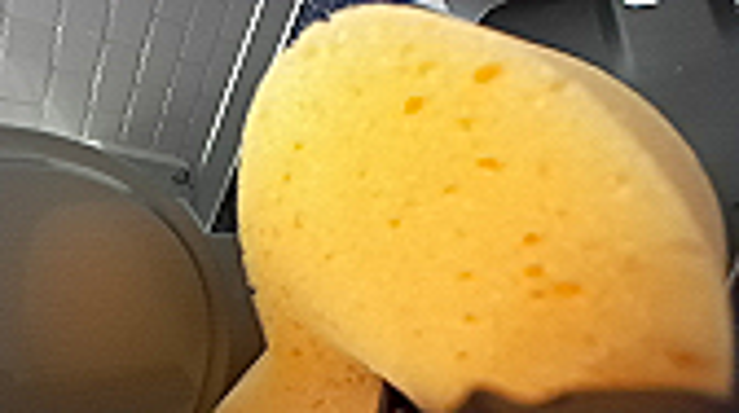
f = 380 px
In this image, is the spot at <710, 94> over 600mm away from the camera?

no

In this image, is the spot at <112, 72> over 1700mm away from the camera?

no

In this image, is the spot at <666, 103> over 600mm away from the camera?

no

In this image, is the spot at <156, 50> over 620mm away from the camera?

yes

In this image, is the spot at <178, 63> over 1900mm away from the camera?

no

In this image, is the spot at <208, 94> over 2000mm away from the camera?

no

